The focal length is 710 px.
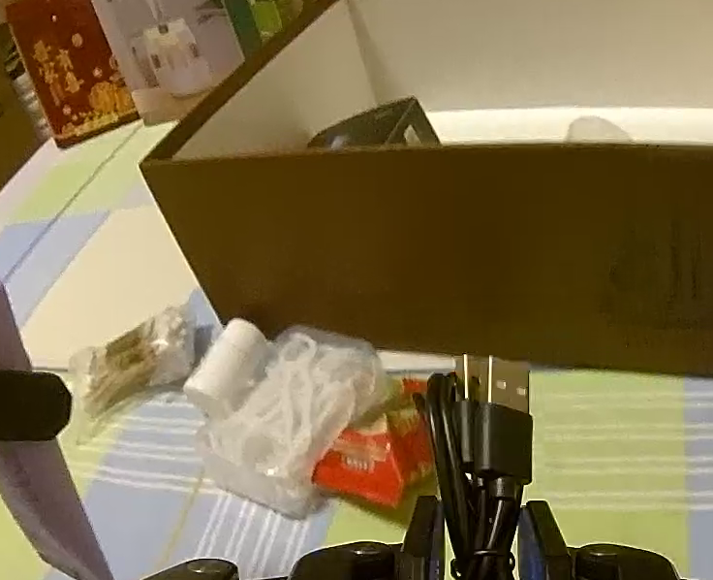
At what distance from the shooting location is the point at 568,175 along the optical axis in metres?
0.251

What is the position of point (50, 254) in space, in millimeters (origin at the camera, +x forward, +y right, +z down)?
(568, -256, -32)

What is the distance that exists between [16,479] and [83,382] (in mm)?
210

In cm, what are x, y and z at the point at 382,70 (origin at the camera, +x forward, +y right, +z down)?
(53.6, 1.6, -16.7)

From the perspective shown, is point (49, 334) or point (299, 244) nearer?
point (299, 244)

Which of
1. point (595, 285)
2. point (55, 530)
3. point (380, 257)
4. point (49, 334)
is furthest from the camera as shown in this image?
point (49, 334)

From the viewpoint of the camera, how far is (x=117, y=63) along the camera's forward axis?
684 mm

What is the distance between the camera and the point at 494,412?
144 millimetres

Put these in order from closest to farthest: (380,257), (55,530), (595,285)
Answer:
(55,530), (595,285), (380,257)

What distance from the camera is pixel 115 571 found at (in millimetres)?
312

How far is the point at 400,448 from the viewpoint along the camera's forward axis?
28.6 cm

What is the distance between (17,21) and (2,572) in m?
0.548

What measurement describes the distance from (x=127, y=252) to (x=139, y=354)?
163 mm

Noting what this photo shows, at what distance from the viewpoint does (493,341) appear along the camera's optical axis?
1.084 feet

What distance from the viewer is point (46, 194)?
0.667 metres

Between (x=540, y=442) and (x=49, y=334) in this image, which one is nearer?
(x=540, y=442)

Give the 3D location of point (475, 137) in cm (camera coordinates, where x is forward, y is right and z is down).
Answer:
(50.1, 8.2, -10.9)

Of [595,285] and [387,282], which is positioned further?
[387,282]

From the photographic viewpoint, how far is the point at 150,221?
1.816ft

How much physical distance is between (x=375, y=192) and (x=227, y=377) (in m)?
0.130

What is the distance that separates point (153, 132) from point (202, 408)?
0.408 meters

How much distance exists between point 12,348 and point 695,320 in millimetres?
250

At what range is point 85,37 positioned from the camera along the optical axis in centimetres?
66.2
